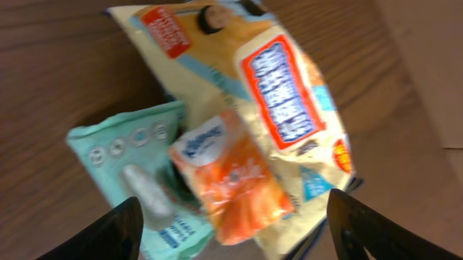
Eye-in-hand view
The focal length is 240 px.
- An arm moving in from the image's right side grabs the first object it reaches horizontally. Which is it, the teal wipes pack near 119,146 or the orange plastic-wrapped packet near 218,157?
= the orange plastic-wrapped packet
- Explaining to a person looking back at the camera: is the teal wipes pack near 119,146 on their left or right relative to the orange plastic-wrapped packet near 218,157?
= right
